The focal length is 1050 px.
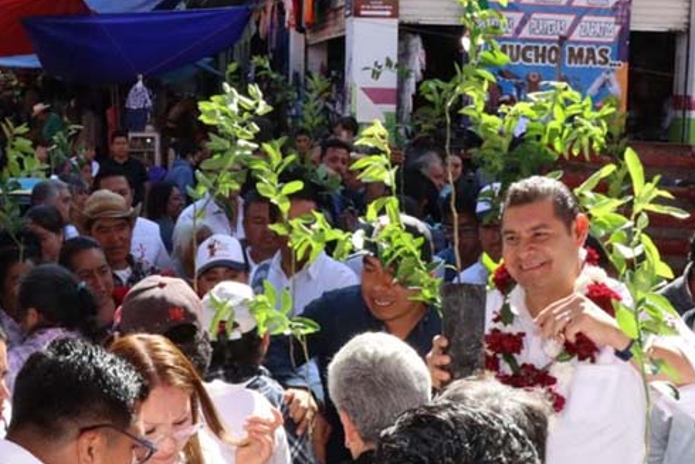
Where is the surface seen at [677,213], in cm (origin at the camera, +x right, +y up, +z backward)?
(86, 5, -286)

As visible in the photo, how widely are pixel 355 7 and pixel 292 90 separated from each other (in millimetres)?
1171

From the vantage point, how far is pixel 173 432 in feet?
8.69

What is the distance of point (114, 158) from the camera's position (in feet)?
31.2

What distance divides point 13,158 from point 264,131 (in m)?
4.22

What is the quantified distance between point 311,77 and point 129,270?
16.0 feet

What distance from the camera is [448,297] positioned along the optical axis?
112 inches

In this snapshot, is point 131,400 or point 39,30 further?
point 39,30

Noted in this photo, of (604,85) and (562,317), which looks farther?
(604,85)

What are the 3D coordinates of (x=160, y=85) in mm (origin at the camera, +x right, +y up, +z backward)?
(-2617, 2047, -14716)

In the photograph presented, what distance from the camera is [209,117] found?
154 inches

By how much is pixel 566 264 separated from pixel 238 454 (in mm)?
1128

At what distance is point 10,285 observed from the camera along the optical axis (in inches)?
182

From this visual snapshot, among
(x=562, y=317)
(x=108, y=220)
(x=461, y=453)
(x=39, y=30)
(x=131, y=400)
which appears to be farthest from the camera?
(x=39, y=30)

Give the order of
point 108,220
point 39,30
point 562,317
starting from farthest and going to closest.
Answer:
point 39,30
point 108,220
point 562,317

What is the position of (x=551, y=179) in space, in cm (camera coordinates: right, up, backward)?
(58, 15, -310)

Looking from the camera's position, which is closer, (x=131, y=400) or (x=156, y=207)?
(x=131, y=400)

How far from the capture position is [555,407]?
121 inches

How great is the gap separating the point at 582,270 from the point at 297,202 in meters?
2.68

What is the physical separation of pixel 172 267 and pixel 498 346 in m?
3.17

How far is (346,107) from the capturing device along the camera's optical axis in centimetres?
1121

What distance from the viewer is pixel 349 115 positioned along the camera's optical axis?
10404 mm

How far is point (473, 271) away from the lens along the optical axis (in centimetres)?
514
